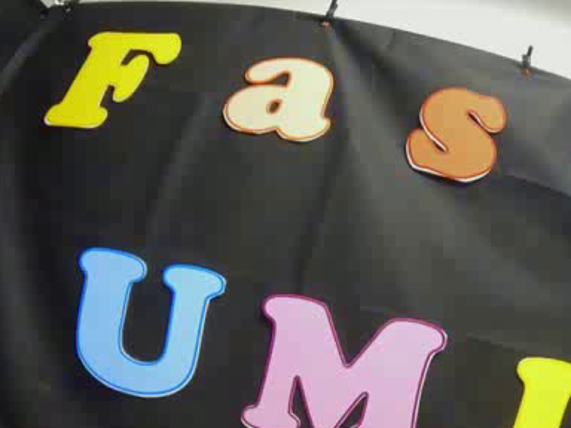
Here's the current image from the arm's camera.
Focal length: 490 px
Distance of the surface at (272, 240) from the lens? Tell me briefly. Answer: Around 98.7 centimetres.
If I'm looking through this camera, how far away is the surface at (351, 6)? Tell me briefly. Answer: 131.9 centimetres, roughly.
How much distance separates the camera from the surface at (472, 253)? Tell me briefly. Answer: It's roughly 92.2 centimetres from the lens.
What's the depth of the surface at (449, 245) in this frame? Tell me briefly. Answer: 93.4 centimetres or so.
